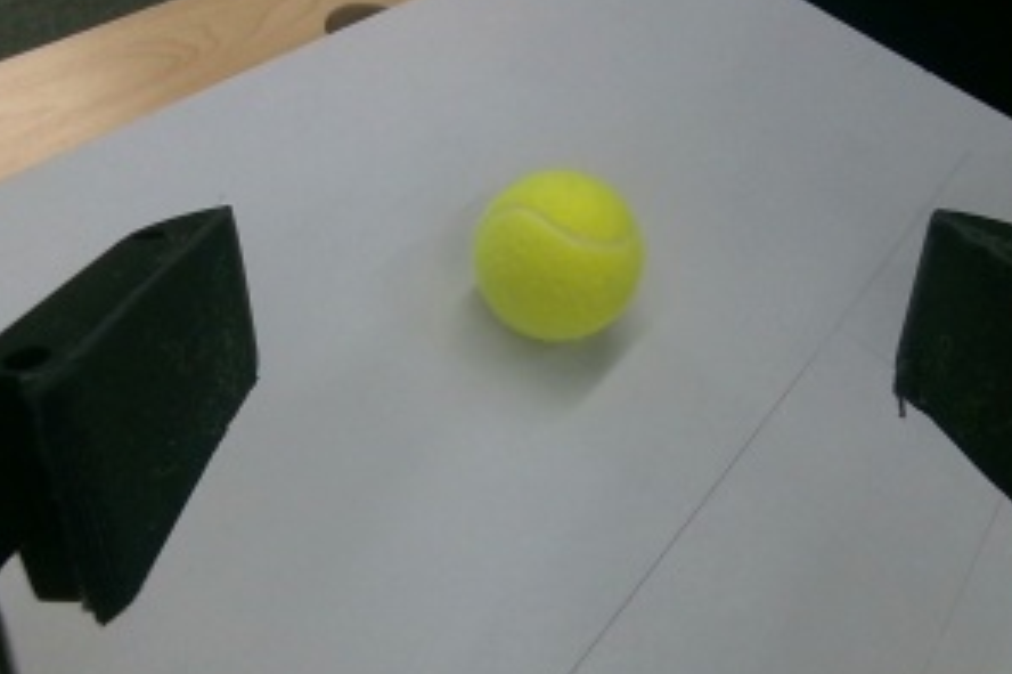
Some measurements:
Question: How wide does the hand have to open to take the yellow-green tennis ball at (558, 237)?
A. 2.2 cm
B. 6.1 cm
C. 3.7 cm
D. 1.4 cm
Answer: B. 6.1 cm

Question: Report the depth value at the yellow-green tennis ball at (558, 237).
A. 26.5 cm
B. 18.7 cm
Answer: A. 26.5 cm

